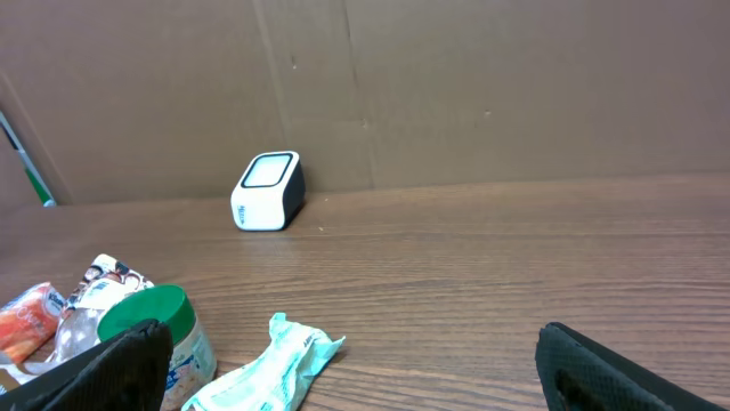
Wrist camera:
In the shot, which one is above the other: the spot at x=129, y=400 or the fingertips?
the fingertips
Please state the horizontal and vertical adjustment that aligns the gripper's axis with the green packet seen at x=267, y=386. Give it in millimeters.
71 mm left, 168 mm down
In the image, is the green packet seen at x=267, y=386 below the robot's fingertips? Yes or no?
yes
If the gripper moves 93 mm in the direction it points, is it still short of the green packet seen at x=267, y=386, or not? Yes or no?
yes
